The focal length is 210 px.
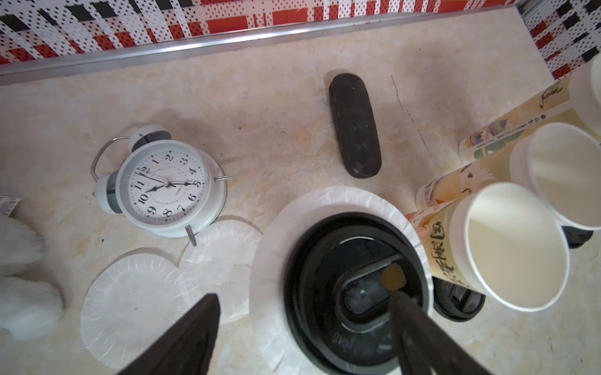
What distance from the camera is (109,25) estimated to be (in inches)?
12.78

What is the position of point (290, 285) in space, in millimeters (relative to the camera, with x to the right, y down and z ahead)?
(-8, 53, 119)

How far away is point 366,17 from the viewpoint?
0.425m

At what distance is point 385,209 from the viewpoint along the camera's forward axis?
0.142 metres

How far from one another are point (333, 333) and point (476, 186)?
218 mm

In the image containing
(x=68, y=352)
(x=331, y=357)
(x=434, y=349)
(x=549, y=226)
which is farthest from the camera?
(x=68, y=352)

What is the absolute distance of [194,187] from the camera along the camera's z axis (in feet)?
0.847

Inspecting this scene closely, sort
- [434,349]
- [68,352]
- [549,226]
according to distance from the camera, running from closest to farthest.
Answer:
[434,349] → [549,226] → [68,352]

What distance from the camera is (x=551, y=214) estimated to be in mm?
167

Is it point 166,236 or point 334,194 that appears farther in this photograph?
point 166,236

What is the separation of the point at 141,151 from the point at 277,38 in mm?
284

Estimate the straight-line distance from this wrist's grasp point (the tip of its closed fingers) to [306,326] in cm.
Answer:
2.5

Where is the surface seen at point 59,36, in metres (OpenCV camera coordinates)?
(-0.366, -0.208, 0.315)

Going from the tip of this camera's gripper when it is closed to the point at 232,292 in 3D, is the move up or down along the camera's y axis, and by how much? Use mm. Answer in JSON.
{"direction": "down", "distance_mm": 82}

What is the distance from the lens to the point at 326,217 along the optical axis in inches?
5.39

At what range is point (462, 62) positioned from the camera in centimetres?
41.7

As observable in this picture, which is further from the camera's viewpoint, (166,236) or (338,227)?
(166,236)

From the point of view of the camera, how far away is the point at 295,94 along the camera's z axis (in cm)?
35.2

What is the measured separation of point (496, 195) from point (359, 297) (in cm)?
14.3

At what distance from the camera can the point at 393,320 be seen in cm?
9.2

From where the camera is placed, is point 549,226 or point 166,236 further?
point 166,236

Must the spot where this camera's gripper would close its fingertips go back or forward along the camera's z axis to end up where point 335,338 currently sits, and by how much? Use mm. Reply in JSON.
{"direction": "forward", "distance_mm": 18}

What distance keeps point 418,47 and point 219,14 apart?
369mm

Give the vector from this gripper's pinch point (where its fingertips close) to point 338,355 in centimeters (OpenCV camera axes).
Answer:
(1.8, 3.2, 1.4)

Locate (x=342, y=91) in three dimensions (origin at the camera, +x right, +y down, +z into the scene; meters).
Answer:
(0.060, -0.135, 0.326)

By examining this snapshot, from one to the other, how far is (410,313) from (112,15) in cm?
49.0

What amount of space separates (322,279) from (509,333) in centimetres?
39.1
